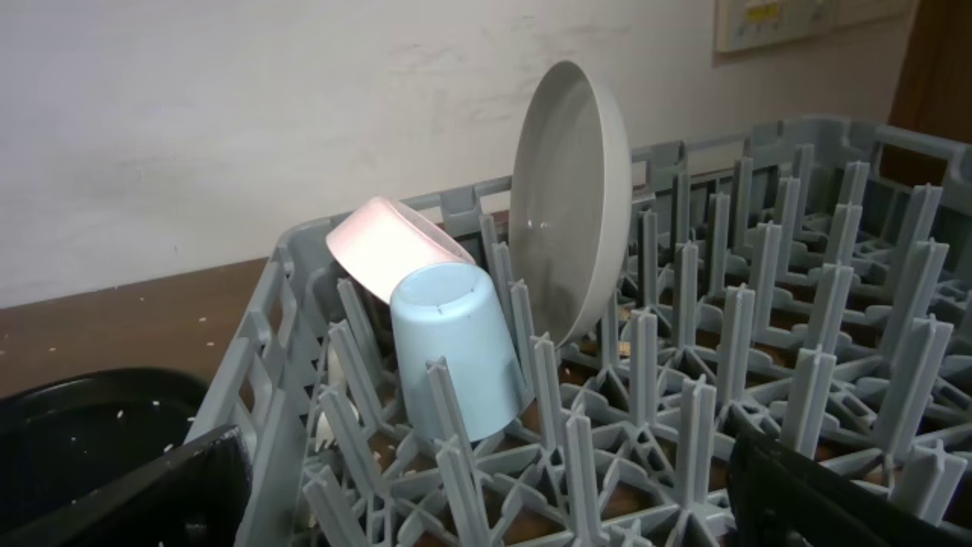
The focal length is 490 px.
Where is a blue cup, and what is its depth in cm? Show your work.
Pixel: (447, 312)
Opposite edges: (429, 266), (476, 439)
Apparent span = √((476 - 429)² + (439 - 266)²) = 179 px
Real span ≈ 10.1 cm
Distance from the camera = focal length · real span / apparent span = 490 · 10.1 / 179 = 27.6 cm
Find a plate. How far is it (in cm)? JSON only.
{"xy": [571, 172], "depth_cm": 32.7}
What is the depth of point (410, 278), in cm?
28.2
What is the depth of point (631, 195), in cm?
24.6
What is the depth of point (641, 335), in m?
0.254
